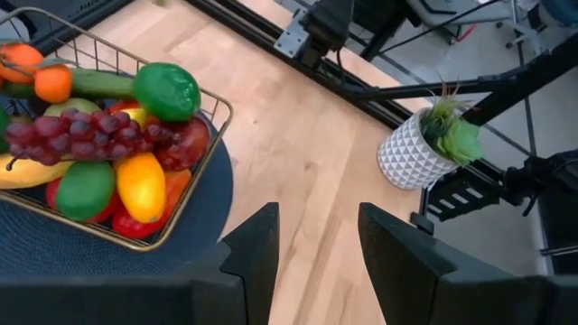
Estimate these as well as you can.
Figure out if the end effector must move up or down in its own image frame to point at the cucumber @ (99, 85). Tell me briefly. Up, as the camera sees it.
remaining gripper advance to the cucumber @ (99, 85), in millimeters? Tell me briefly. Roughly 278 millimetres ahead of the tips.
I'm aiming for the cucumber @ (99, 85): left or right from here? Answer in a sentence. I'm going with left.
